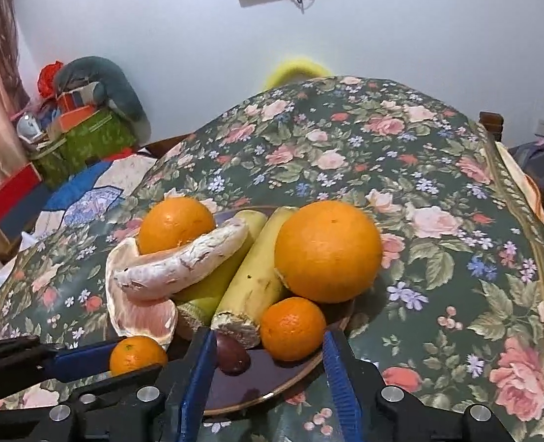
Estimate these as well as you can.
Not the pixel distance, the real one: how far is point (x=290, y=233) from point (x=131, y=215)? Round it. 0.27 meters
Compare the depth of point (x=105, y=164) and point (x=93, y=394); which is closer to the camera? Point (x=93, y=394)
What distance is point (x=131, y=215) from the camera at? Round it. 0.36 meters
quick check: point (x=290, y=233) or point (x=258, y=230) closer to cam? Point (x=290, y=233)
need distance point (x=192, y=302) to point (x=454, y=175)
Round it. 0.31 meters
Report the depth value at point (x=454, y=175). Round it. 0.31 meters
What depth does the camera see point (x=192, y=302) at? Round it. 0.18 meters
